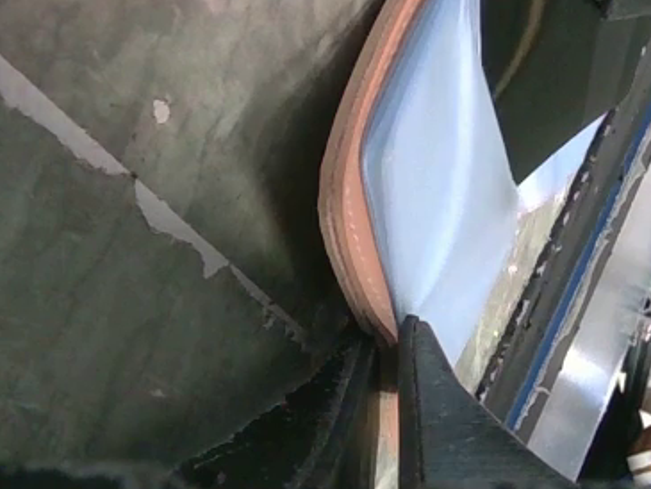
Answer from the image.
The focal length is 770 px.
What distance separates the spot at (x=337, y=91) from the camera? A rough figure will do. 0.12 meters
Along the viewing direction, how far away is the spot at (x=104, y=245)? A rough figure will do. 0.09 meters
Say how much deeper the spot at (x=320, y=175) sits than the spot at (x=241, y=129). A rough figure will do. 0.02 meters
Can you measure the spot at (x=15, y=277) to the spot at (x=337, y=91)? A rough figure will do. 0.06 meters
For this image, determine the depth of the spot at (x=15, y=277). A rough figure will do. 0.08 meters
what depth is the spot at (x=596, y=473) at
A rough figure will do. 0.99 meters
Checking: how far is the spot at (x=630, y=384) from my camera right now? A rough figure will do. 1.01 meters
Straight-line distance, the spot at (x=320, y=175) to the spot at (x=241, y=129)? A rough figure will do. 0.02 meters
